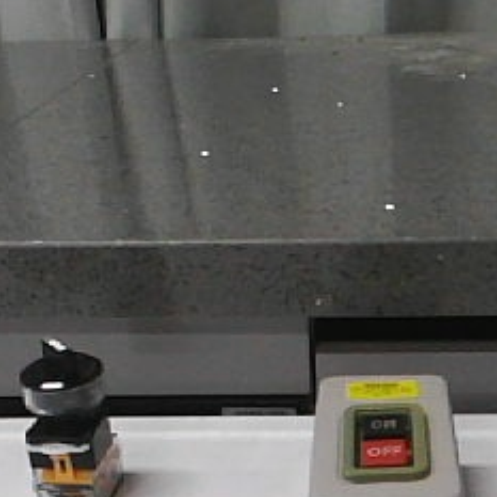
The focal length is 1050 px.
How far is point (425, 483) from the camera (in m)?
0.383
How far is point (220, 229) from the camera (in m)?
0.506
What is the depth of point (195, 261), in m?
0.495
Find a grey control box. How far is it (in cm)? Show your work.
Location: (387, 493)
Edges: (310, 489), (463, 489)
Span in the image = 463 − 310 = 153 px
Physical span ≈ 5.6 cm
Distance = focal length × physical span ÷ span in the image = 1050 × 5.6 ÷ 153 = 38.4 cm
